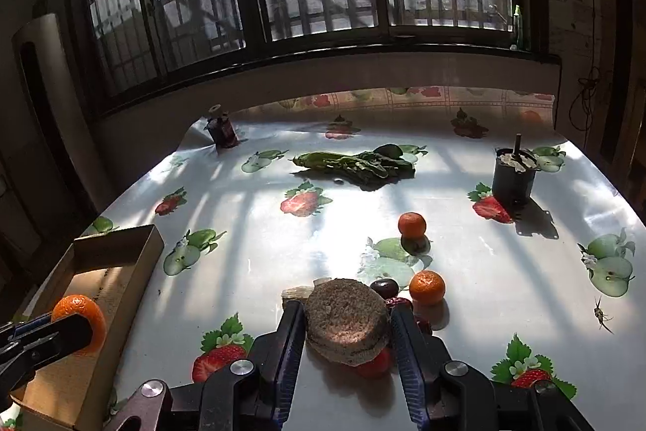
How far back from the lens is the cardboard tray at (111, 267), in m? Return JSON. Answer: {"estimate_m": 0.356}
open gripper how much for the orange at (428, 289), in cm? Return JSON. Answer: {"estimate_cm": 3.2}
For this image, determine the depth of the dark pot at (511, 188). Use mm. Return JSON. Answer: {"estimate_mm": 343}
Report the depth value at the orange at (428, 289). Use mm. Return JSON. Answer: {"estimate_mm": 251}
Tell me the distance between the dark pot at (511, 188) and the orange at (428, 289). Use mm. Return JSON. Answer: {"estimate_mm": 196}
